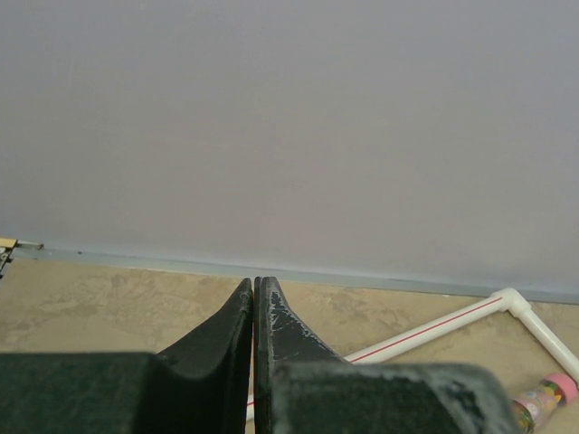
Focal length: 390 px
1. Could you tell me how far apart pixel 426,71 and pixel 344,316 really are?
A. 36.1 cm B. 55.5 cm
A
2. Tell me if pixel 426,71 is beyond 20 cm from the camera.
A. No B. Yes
B
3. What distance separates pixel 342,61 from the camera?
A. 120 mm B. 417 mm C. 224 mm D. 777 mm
B
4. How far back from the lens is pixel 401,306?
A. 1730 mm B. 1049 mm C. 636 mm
C
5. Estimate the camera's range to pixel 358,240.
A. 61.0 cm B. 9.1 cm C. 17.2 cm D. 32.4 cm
A
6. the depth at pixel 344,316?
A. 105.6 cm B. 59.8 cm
B
